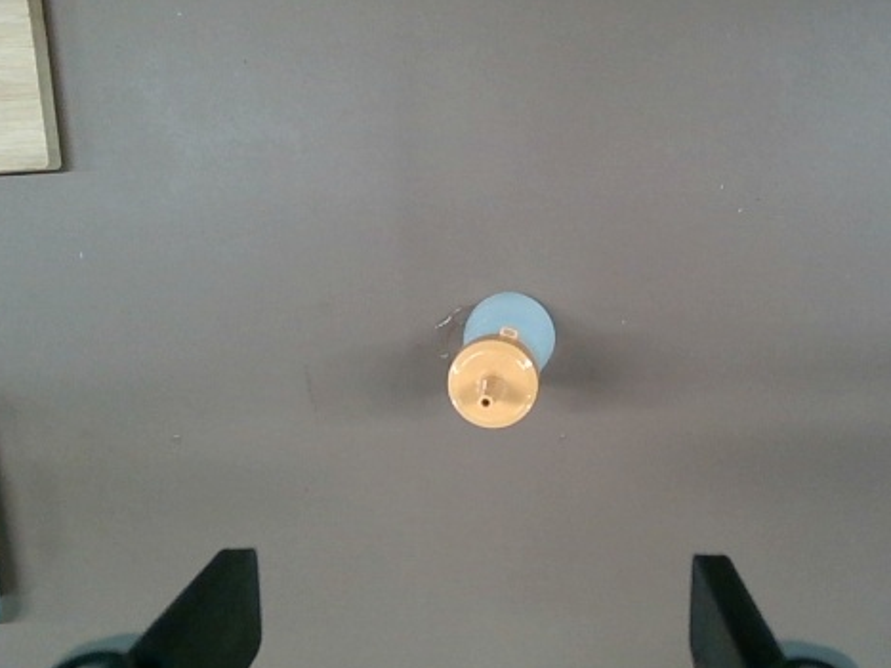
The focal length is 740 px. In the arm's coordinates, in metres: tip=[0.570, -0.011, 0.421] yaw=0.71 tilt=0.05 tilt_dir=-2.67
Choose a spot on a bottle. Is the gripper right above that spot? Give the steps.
Bottle: pixel (497, 367)
Going straight down, the gripper lands at: (529, 354)
Offset right in the picture ~ -0.017 m
Offset up in the picture ~ -0.006 m
Picture right, in the arm's axes = (cos(yaw), sin(yaw)) = (cos(0.71), sin(0.71)) = (0.758, 0.652)
Picture up, in the arm's axes = (-sin(yaw), cos(yaw)) = (-0.652, 0.758)
Move = offset right * picture right + offset up * picture up = -0.017 * (0.758, 0.652) + (-0.006) * (-0.652, 0.758) = (-0.009, -0.016) m
New position = tip + move = (0.570, -0.011) + (-0.009, -0.016) = (0.561, -0.027) m
Length of the move = sqrt((-0.009)**2 + (-0.016)**2) = 0.018 m
Lined up (within 0.02 m)? 0.018 < 0.02, so yes
